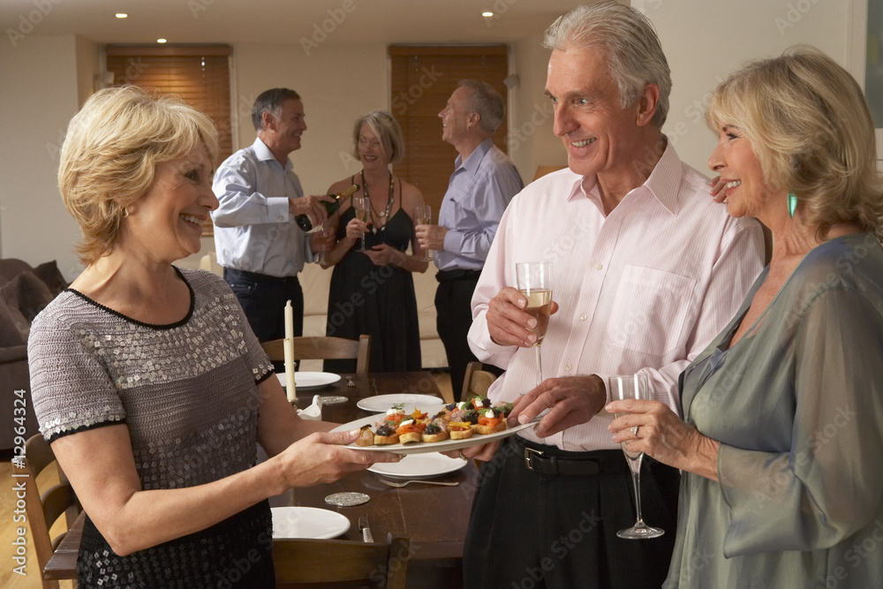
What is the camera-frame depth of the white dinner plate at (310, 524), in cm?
166.6
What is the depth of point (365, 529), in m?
1.61
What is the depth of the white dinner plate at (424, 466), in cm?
195.6
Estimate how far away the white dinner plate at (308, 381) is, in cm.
301.2
